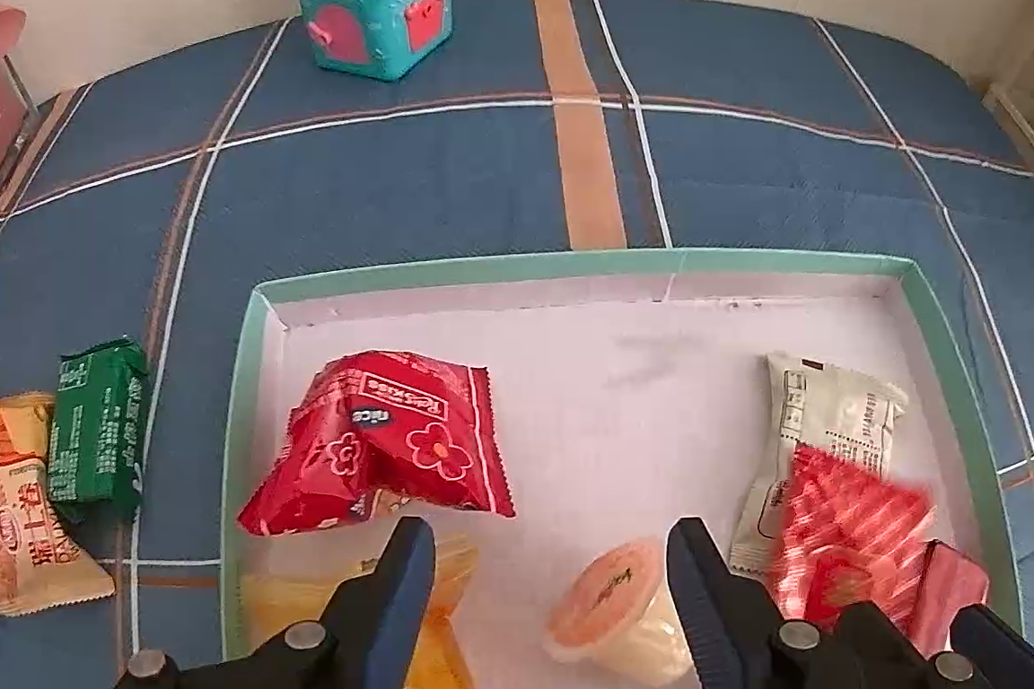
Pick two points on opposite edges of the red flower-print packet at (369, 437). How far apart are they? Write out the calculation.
Actual span ≈ 5.1 cm
Edge pixels: (363, 351), (375, 511)
Span in the image = √((375 - 363)² + (511 - 351)²) = 160 px
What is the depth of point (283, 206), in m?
0.24
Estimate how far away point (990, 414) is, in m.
0.22
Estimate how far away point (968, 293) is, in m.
0.25
